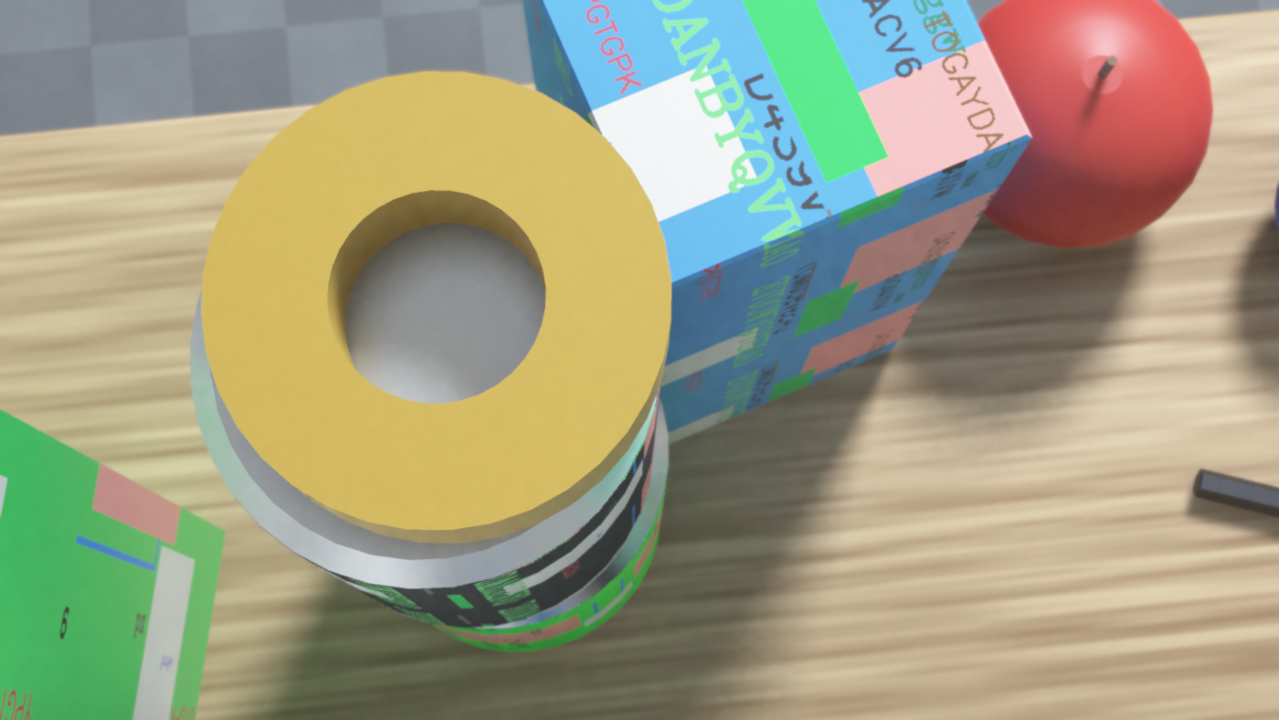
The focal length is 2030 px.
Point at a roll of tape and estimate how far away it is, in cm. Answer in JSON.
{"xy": [388, 190], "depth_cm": 30.0}
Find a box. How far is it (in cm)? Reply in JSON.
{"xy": [787, 170], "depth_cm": 35.0}
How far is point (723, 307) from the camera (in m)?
0.383
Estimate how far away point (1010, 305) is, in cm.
54.2
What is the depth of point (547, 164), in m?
0.301
